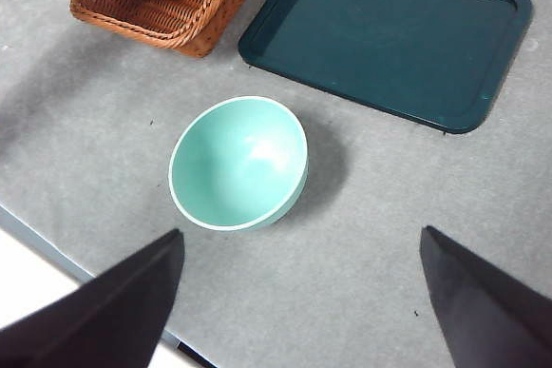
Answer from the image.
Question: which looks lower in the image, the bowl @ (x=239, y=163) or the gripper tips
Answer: The gripper tips

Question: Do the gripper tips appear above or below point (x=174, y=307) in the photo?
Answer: Above

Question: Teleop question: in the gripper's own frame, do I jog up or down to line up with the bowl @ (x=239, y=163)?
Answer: down

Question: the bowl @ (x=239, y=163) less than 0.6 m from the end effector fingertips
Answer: Yes

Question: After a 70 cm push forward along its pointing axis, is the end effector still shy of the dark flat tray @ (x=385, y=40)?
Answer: No

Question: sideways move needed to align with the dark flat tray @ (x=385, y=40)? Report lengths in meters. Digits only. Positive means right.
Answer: 0.083

